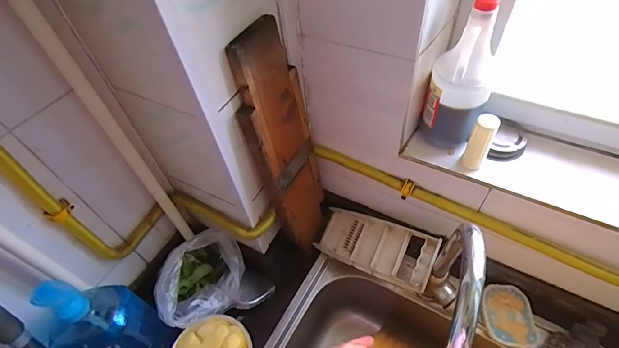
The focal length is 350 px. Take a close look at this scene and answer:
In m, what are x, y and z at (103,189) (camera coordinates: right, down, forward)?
(-0.341, 0.026, 0.574)

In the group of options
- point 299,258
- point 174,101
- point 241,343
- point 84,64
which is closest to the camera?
point 84,64

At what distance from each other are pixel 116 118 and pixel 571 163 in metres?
0.700

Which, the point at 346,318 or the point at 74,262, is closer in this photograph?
the point at 74,262

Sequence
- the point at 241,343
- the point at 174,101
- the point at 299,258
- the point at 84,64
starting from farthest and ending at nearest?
the point at 299,258
the point at 241,343
the point at 174,101
the point at 84,64

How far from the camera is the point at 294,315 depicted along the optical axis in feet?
2.158

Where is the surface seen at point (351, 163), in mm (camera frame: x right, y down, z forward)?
(76, -19, 630)

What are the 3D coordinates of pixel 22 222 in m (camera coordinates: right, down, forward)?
(-0.385, 0.065, 0.465)

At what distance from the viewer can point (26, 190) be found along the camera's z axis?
46.5 cm

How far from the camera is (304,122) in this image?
0.570 m

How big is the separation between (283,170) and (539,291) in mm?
507

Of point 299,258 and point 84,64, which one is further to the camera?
point 299,258

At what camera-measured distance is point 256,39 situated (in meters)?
0.415

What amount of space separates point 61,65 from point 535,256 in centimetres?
78.5

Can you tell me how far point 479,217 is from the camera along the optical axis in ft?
1.866

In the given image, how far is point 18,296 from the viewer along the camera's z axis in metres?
0.478

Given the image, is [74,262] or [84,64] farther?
[74,262]

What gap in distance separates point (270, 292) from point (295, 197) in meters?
0.213

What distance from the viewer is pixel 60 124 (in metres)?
0.463

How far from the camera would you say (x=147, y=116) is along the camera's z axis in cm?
50.1

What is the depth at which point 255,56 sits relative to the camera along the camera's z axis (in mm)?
424

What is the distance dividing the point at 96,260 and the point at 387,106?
0.565 m

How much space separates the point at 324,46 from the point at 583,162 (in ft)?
1.439
